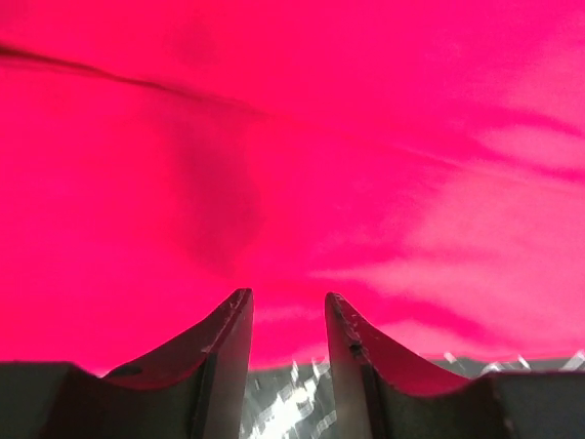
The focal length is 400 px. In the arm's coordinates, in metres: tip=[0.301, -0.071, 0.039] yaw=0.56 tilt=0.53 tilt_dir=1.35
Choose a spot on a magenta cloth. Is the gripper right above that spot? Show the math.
Magenta cloth: pixel (411, 158)
Where the gripper would land: (263, 265)
Error right in the picture ~ 0.067 m
Error up in the picture ~ 0.042 m
Picture right, in the arm's axes = (cos(yaw), sin(yaw)) = (cos(0.56), sin(0.56)) = (0.847, 0.531)
Picture up, in the arm's axes = (-sin(yaw), cos(yaw)) = (-0.531, 0.847)
Move = error right * picture right + error up * picture up = 0.067 * (0.847, 0.531) + 0.042 * (-0.531, 0.847) = (0.034, 0.071) m
Goal = tip + move = (0.301, -0.071) + (0.034, 0.071) = (0.335, 0.000) m
Distance to move = sqrt(0.034**2 + 0.071**2) = 0.079 m
Lined up (within 0.02 m)? 0.079 >= 0.02, so no
